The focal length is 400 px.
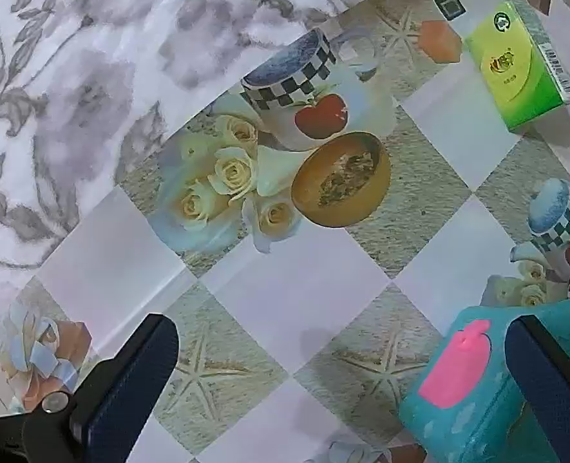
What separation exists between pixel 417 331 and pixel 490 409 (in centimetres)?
8.0

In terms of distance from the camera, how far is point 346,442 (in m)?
0.17

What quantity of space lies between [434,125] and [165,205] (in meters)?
0.14

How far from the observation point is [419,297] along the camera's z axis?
18.5 cm

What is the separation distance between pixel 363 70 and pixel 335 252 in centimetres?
9.4

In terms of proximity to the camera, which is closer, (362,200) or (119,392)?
(119,392)

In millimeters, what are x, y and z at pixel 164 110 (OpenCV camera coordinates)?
(-63, -61, 191)

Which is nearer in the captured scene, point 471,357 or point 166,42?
point 471,357

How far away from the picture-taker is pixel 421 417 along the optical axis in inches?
5.74

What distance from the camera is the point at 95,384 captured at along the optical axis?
79mm

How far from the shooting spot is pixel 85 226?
0.17 meters

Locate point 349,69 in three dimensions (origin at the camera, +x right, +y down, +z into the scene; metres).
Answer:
(0.031, -0.083, 0.188)

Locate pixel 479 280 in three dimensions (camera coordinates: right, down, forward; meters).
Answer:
(0.101, 0.027, 0.188)

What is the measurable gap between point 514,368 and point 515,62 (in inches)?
6.25

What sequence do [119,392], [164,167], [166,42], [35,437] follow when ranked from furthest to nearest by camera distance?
[166,42], [164,167], [119,392], [35,437]

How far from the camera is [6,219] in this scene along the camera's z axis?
0.588ft

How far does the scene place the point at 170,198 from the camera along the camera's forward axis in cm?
17.8

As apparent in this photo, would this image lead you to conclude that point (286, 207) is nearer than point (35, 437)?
No

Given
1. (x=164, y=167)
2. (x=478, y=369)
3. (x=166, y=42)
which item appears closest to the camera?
(x=478, y=369)

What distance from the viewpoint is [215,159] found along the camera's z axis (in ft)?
0.59

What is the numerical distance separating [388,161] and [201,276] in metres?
0.11

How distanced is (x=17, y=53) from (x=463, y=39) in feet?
0.93

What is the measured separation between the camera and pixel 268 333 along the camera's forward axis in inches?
7.05
